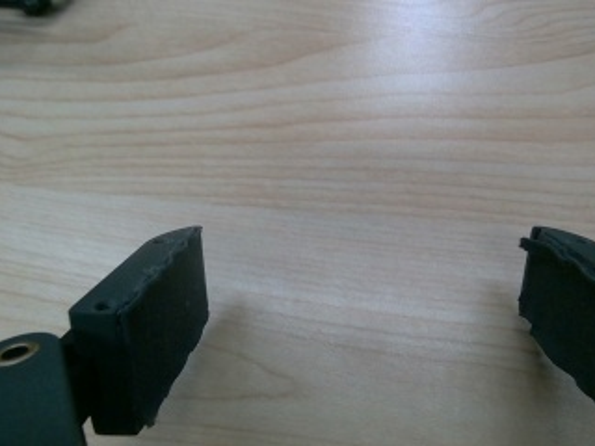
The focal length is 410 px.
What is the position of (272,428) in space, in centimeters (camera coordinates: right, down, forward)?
(-0.6, 4.8, 9.5)

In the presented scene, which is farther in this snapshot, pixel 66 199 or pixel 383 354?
pixel 66 199

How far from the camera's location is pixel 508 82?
0.14 m

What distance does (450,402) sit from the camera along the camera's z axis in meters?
0.09

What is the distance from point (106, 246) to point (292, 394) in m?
0.07

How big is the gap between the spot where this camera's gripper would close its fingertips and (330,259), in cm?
1.0

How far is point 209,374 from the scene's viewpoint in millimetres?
103

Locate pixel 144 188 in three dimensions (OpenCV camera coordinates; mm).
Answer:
(-49, -11, 133)

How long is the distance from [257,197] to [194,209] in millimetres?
20

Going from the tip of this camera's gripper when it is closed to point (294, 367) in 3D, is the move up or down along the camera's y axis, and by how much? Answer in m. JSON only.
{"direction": "down", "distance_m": 0.030}

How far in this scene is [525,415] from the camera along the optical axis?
0.09m

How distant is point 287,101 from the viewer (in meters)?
0.15

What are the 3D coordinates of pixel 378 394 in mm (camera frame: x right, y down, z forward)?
(19, 41, 96)

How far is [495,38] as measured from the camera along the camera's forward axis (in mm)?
153

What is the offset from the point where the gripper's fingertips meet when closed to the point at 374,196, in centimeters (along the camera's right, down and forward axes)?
(0.6, -1.5, 1.2)

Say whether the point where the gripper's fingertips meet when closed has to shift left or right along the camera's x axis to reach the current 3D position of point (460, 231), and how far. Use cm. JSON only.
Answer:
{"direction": "right", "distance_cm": 2.9}

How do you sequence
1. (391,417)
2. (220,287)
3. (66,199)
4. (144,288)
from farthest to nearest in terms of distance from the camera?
(66,199)
(220,287)
(391,417)
(144,288)

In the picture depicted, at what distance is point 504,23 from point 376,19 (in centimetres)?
5.2

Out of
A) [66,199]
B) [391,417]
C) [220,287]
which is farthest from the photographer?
[66,199]

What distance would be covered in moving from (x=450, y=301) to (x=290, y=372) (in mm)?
45

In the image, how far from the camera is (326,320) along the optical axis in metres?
0.11

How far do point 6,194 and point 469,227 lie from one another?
146 millimetres

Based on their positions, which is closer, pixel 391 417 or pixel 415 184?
pixel 391 417

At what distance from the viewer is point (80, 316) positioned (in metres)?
0.06

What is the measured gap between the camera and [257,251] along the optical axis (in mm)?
118

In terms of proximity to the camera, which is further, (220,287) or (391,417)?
(220,287)

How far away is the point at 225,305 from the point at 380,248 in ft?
0.15
